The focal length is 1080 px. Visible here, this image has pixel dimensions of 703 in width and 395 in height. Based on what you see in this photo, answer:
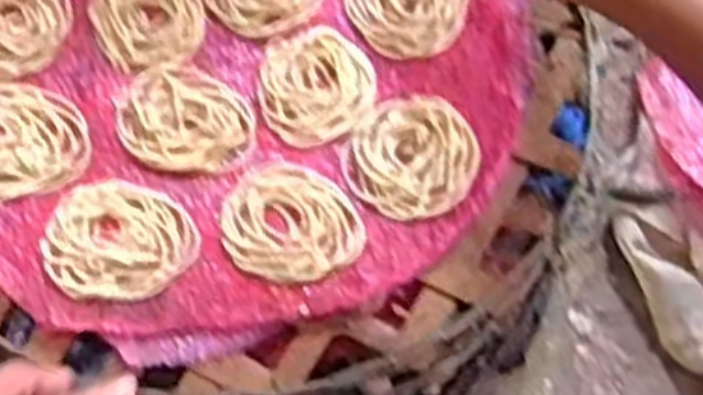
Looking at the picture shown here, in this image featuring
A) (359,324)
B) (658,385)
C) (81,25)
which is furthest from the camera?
(658,385)

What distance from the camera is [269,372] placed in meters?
0.556

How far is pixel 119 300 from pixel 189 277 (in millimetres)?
38

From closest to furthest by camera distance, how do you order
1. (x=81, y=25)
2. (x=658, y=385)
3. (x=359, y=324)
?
(x=359, y=324) < (x=81, y=25) < (x=658, y=385)

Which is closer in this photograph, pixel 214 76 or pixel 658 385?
pixel 214 76

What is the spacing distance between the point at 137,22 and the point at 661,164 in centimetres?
34.8

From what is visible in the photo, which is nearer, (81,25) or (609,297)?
(81,25)

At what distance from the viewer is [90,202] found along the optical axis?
57.8cm

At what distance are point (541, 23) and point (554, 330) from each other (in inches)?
7.57

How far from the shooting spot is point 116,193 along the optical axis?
0.581m

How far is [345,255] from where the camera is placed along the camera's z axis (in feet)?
1.900

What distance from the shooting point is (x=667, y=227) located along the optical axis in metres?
0.714

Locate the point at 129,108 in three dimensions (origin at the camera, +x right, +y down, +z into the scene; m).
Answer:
(-0.127, -0.051, 0.609)

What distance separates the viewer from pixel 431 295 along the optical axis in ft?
1.918

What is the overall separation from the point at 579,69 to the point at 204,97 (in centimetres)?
21.3

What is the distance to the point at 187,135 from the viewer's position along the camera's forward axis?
605mm

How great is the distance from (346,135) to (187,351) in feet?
0.492

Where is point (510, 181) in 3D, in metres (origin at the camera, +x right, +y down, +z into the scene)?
(0.087, -0.009, 0.609)

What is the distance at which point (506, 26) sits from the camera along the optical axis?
63.4cm

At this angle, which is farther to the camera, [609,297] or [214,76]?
[609,297]

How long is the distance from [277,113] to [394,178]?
0.077 m

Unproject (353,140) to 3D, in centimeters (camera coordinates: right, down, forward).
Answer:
(0.0, -3.2, 60.7)

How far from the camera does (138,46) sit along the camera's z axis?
0.627 metres
